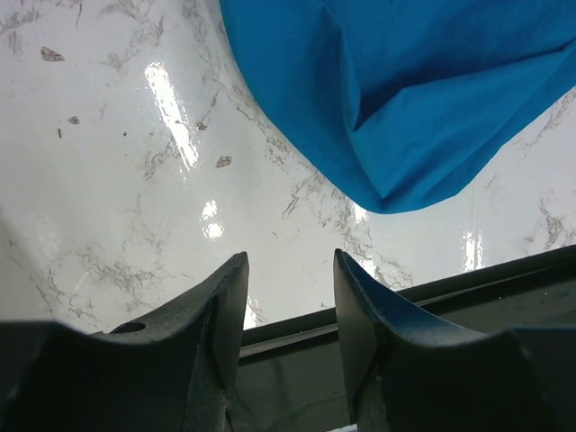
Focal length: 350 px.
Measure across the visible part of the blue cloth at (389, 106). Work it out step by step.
Physical span ≈ 17.9 cm
Edges: (261, 106), (548, 106)
Span in pixels = 548 - 261 = 287 px
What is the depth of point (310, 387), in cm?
31.9
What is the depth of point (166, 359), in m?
0.058
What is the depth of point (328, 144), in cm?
21.3
